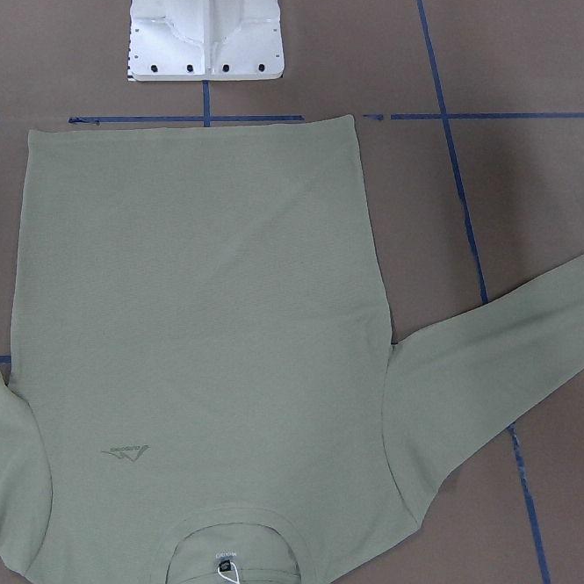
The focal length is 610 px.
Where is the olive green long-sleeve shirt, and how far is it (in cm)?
(198, 380), 81.0 cm
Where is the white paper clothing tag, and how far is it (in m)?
(227, 570), 0.717 m
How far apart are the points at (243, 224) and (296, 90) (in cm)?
28.3
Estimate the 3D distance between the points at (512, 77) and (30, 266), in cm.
86.9
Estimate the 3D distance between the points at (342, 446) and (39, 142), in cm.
64.7
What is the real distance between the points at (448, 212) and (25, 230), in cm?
64.5
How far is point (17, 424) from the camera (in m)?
0.775
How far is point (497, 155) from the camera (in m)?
1.005
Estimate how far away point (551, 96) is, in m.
1.063
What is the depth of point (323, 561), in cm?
72.0
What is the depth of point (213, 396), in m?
0.799
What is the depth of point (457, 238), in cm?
92.7
